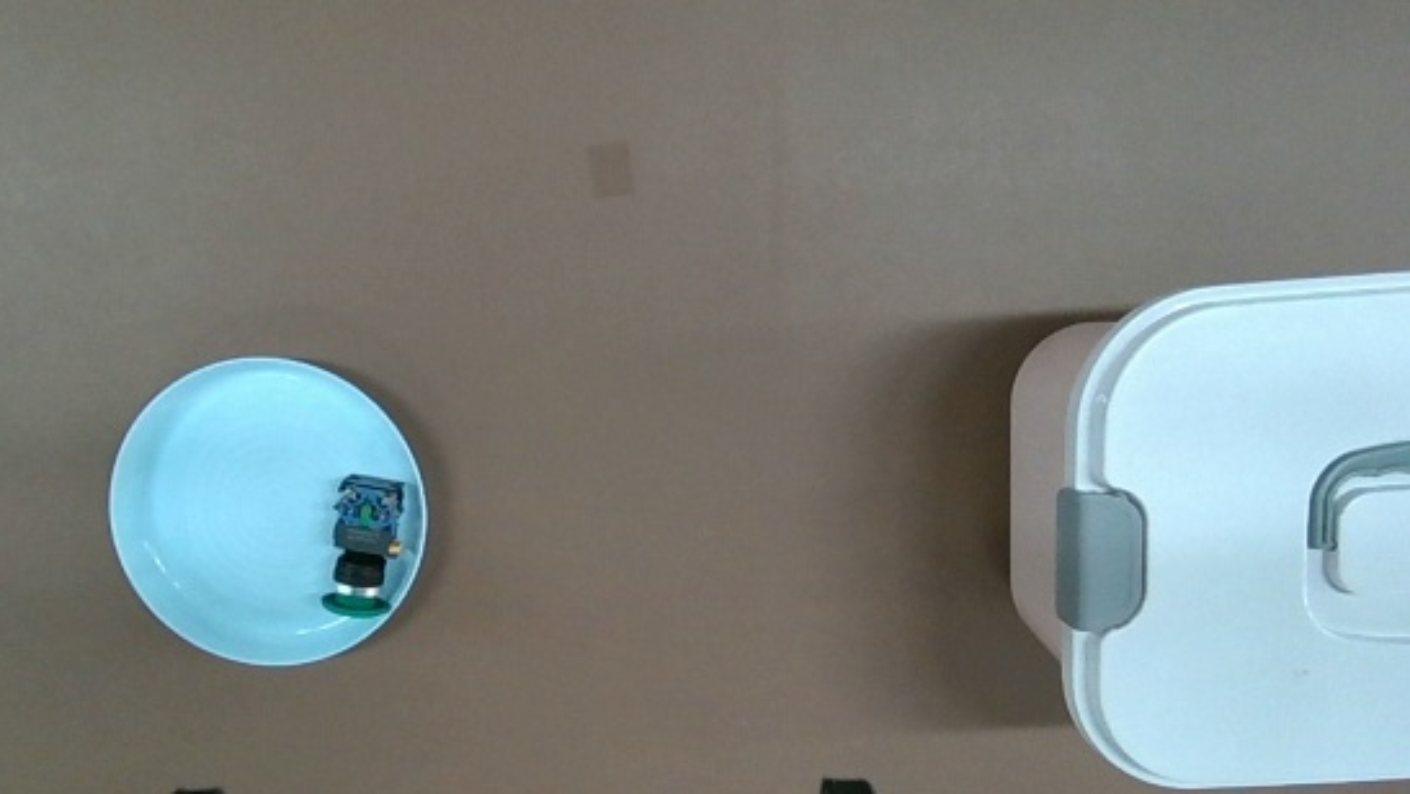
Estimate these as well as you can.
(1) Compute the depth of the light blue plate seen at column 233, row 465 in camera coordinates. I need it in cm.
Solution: 59.6 centimeters
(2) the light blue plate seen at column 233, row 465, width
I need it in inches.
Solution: 7.3 inches
